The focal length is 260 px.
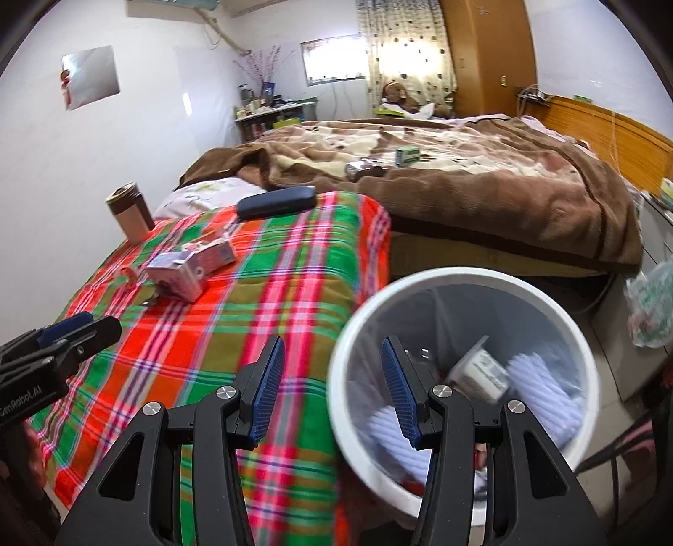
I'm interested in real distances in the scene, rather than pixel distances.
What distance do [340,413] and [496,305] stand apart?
0.659ft

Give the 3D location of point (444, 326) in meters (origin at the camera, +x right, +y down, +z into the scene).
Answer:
(0.133, 0.055, 0.278)

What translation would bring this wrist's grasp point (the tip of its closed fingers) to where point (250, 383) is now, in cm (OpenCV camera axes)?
(-2.9, 0.0, -4.7)

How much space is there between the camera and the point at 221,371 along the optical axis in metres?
0.202

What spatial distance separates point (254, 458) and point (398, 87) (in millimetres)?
2728

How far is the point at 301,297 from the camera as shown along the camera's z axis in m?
0.257

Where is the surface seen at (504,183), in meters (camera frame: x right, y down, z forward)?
(0.439, -0.243, 0.514)

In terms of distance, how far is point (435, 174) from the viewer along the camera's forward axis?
0.583 metres

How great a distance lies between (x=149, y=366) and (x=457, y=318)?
342 mm

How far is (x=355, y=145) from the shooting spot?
96.9 centimetres

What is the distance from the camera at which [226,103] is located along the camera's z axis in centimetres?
187.7

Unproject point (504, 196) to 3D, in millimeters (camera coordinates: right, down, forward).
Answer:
(422, -201, 501)

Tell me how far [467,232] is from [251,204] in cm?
48.1

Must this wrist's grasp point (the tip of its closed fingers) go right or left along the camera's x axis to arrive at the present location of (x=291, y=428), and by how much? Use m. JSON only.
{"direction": "left", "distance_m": 0.028}

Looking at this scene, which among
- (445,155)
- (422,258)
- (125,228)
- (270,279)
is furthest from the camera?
(445,155)

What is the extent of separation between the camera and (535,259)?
53.1 cm

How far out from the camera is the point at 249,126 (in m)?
2.178

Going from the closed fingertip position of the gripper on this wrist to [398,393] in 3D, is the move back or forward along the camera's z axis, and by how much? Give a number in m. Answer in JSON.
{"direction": "back", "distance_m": 0.041}

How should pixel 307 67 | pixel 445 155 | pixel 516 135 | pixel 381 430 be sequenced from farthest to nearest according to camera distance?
1. pixel 307 67
2. pixel 516 135
3. pixel 445 155
4. pixel 381 430

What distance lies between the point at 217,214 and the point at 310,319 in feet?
1.209

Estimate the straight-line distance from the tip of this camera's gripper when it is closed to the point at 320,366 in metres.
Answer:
0.073

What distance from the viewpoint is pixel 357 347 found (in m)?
0.214

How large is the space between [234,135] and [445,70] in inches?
84.84

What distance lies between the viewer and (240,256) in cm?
34.2

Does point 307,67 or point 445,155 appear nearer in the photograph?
point 445,155

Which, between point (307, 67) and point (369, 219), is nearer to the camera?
point (369, 219)

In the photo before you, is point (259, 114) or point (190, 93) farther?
point (259, 114)
